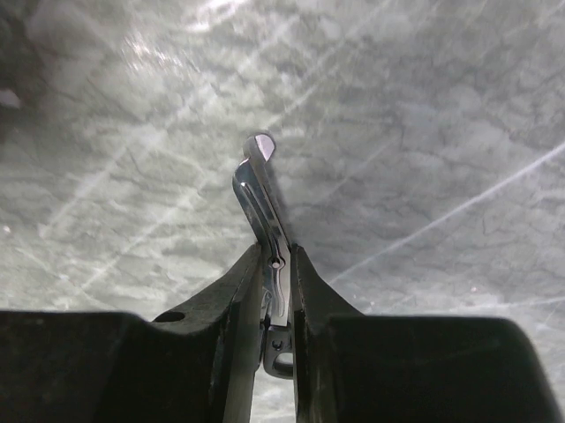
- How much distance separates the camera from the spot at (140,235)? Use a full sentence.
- The spot at (140,235) lies at roughly 0.146 m from the camera.
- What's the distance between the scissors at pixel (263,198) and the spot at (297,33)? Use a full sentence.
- The 3D distance between the scissors at pixel (263,198) and the spot at (297,33) comes to 0.059 m.
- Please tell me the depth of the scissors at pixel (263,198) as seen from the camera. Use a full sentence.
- The camera is separated from the scissors at pixel (263,198) by 0.134 m.
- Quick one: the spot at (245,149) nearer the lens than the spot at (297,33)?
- no
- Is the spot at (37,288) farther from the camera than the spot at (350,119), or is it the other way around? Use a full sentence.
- Comparing the spot at (37,288) with the spot at (350,119), the object at greater depth is the spot at (37,288).
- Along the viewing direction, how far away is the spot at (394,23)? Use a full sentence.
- Seen from the camera, the spot at (394,23) lies at a depth of 0.100 m.
